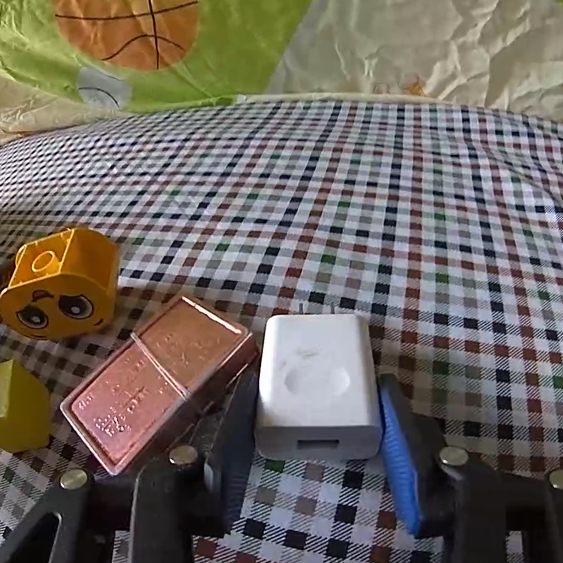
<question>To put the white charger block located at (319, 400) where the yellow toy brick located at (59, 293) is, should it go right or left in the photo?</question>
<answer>left</answer>
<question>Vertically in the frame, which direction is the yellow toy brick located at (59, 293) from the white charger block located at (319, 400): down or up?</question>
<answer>up</answer>
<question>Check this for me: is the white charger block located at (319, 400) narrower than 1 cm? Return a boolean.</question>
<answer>false</answer>
